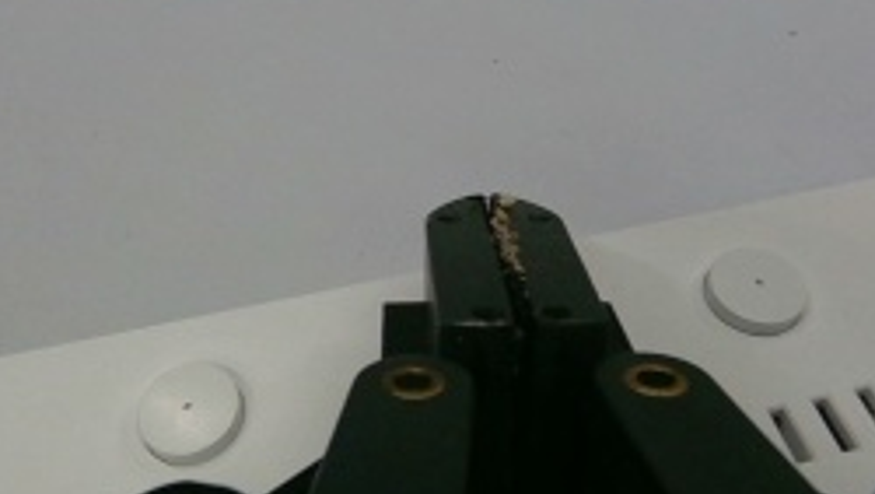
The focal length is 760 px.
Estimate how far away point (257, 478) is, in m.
0.100
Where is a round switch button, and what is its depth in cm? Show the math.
Position in the image: (750, 282)
Endpoints: (705, 292), (806, 292)
Span in pixels = 806 - 705 = 101 px
Real span ≈ 1.5 cm
Depth = focal length · real span / span in pixels = 760 · 1.5 / 101 = 11.3 cm
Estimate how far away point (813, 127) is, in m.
0.185
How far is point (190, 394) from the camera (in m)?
0.106
